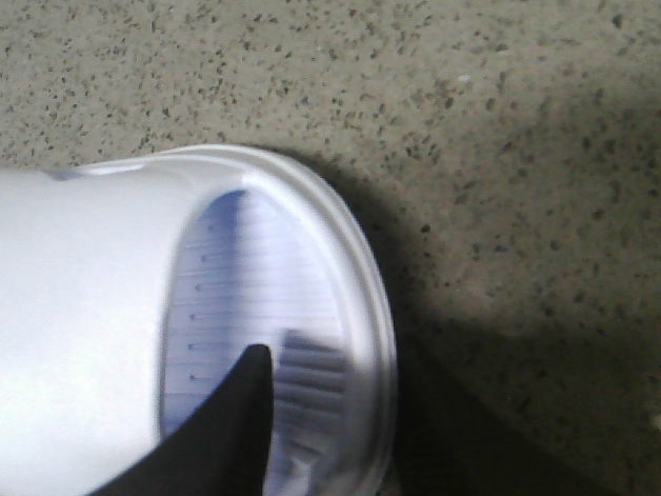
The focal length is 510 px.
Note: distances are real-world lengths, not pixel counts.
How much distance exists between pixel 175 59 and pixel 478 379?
0.476 feet

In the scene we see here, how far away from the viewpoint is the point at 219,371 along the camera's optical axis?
0.14 metres

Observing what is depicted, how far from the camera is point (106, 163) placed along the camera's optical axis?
6.96 inches

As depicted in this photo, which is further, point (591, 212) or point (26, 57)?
point (26, 57)

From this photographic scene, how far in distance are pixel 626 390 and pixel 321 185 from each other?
0.274 ft

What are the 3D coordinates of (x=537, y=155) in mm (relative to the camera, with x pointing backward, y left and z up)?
(-126, -51, 23)

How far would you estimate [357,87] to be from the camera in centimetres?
15.0

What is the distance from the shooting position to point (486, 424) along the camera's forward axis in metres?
0.08

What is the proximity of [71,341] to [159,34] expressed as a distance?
0.388 feet

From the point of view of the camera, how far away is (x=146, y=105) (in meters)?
0.18

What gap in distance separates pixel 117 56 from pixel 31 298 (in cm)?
10.9

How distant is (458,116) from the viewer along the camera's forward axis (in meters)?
0.14

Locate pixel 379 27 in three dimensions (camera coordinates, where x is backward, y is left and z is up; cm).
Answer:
(-14.9, -1.4, 6.4)

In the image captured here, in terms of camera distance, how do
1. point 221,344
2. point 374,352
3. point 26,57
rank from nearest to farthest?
point 374,352 → point 221,344 → point 26,57

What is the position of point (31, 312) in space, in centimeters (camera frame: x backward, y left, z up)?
(-12.7, 7.3, -1.6)

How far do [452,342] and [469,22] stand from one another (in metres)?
0.09

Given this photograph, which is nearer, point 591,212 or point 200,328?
point 591,212

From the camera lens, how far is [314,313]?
130 mm

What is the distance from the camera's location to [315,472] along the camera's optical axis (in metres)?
0.12

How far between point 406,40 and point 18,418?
0.14 meters

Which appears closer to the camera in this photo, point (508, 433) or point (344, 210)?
point (508, 433)

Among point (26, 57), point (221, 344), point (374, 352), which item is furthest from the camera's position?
point (26, 57)

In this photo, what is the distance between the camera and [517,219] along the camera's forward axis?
0.13 m
